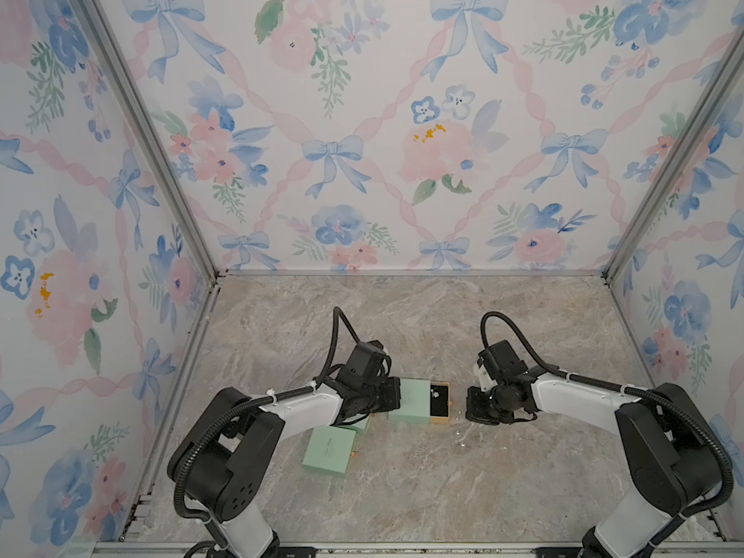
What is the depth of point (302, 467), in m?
0.864
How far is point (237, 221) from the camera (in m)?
1.128
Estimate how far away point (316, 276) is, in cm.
122.9
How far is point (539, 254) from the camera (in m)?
1.230
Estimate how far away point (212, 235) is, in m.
1.158
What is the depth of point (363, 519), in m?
0.816
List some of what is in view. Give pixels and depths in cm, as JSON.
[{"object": "green jewelry box", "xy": [415, 408], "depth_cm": 92.7}, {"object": "small green jewelry box", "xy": [328, 450], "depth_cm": 86.5}, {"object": "green jewelry box", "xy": [359, 422], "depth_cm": 82.6}]
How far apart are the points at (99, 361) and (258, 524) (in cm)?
45.0
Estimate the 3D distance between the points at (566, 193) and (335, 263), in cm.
65.8
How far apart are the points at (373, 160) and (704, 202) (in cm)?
74.6
